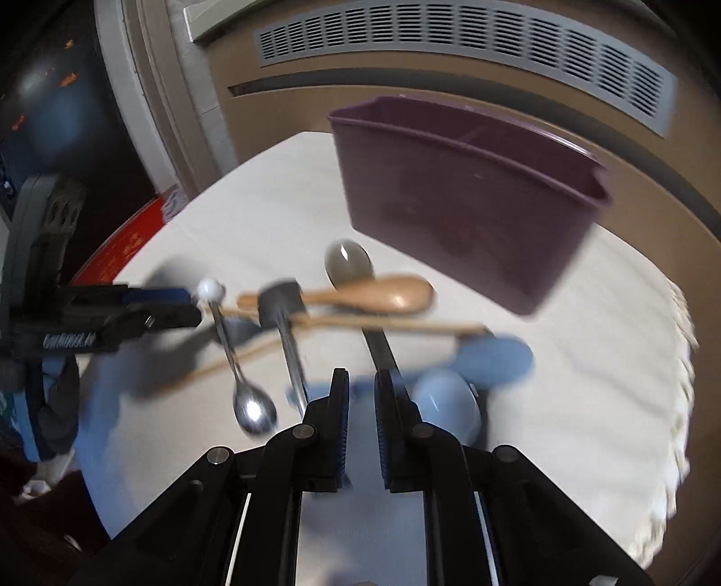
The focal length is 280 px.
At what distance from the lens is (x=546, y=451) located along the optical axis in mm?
119

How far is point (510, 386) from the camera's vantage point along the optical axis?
14.8 centimetres

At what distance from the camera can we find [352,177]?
0.622 feet

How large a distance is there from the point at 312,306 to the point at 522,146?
19.2 cm

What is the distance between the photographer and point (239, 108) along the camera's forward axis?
1.468ft

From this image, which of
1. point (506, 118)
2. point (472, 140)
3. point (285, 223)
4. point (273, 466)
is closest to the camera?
point (273, 466)

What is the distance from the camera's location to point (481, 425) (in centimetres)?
13.6

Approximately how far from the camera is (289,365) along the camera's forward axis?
0.169m

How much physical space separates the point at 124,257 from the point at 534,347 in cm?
177.9

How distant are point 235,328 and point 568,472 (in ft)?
0.816

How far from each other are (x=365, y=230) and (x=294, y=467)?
0.199m

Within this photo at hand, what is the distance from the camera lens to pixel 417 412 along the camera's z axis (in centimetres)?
8.8

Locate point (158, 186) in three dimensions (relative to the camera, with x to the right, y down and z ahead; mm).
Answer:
(-1365, -814, 1395)

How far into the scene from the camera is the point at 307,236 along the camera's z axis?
0.242 meters

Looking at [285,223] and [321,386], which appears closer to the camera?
[321,386]

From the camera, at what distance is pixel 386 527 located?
112 millimetres

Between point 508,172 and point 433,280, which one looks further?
point 433,280

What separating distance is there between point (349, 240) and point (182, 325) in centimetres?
14.8

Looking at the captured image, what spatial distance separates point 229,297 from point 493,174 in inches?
8.13

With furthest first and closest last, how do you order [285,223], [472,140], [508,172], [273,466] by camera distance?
[285,223]
[472,140]
[508,172]
[273,466]

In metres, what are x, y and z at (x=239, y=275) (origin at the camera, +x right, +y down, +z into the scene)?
(-0.104, -0.027, 0.224)

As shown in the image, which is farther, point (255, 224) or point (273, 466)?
point (255, 224)

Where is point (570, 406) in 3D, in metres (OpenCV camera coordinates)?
(0.136, 0.064, 0.131)
